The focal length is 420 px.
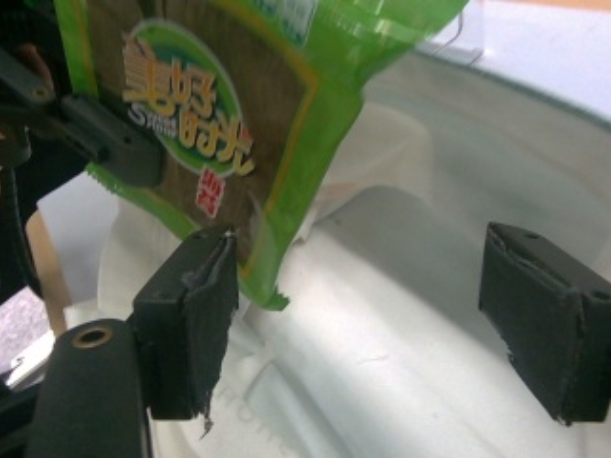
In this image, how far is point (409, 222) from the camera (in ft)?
0.89

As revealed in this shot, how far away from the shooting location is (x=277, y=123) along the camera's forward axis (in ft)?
0.37

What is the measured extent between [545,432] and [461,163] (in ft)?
0.43

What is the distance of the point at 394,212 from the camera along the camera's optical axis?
11.02 inches

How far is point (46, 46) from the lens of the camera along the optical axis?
18.8 centimetres

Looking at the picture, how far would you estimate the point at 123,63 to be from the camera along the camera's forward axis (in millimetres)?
140

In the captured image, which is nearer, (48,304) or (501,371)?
(501,371)

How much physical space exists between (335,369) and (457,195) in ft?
0.38

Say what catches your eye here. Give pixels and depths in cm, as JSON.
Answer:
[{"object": "snack bag", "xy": [235, 123], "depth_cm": 12.4}, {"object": "white cloth bag", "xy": [417, 315], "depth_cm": 22.8}]

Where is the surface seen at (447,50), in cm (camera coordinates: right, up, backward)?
(13.7, 17.2, -39.2)

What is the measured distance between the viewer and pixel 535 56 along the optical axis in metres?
0.34

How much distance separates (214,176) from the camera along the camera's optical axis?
0.14 metres

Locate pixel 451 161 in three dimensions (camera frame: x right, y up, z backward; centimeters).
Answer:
(7.9, 3.6, -22.0)

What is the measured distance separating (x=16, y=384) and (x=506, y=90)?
146.6 cm

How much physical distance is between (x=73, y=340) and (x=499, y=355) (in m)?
0.19

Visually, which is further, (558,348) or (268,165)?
(268,165)

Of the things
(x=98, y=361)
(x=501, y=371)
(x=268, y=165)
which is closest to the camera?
(x=98, y=361)

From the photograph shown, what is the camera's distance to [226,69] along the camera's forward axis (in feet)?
0.38
